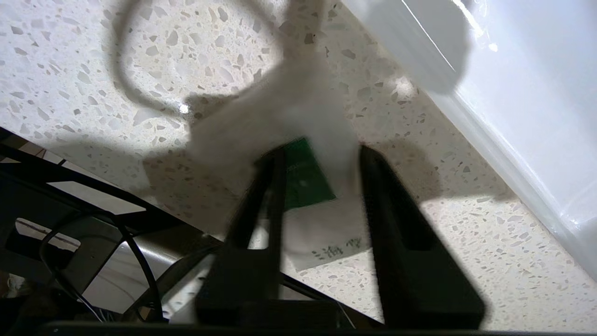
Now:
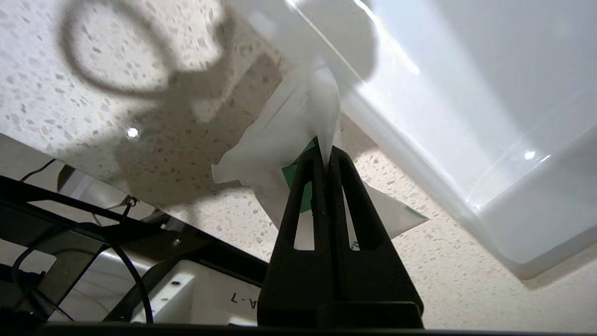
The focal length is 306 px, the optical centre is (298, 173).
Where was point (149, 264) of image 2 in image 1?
[174, 258]
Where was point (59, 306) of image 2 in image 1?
[86, 289]
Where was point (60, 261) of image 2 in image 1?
[84, 245]
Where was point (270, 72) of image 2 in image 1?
[318, 27]
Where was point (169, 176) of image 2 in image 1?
[176, 174]
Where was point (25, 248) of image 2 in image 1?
[49, 230]
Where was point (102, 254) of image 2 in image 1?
[125, 243]
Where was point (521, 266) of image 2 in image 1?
out of view
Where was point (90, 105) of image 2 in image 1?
[65, 74]
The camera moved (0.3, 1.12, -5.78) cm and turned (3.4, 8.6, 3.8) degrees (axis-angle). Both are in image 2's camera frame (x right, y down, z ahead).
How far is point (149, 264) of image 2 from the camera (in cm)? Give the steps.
In image 1: (174, 258)
Lens distortion: small
Corrected for the turn = (174, 258) rotated by (-3.4, -8.6, -3.8) degrees = (121, 296)
Disparity in y = 296 - 264 = 32 px
Pixels from centre = 296 - 173 = 123 px
Depth = (focal length * move down - pixels from centre * move ahead) / disparity = (306 * 1.12 - 123 * (-5.78)) / 32 = (342.72 - (-710.94)) / 32 = 1053.66 / 32 = 32.9 cm
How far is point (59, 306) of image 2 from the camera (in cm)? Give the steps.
In image 1: (86, 289)
Lens distortion: small
Corrected for the turn = (86, 289) rotated by (-3.4, -8.6, -3.8) degrees = (12, 345)
Disparity in x = 12 - 59 = -47 px
Pixels from centre = 12 - 298 = -286 px
Depth = (focal length * move right - pixels from centre * move ahead) / disparity = (306 * 0.3 - (-286) * (-5.78)) / (-47) = (91.8 - 1653.08) / (-47) = -1561.28 / (-47) = 33.2 cm
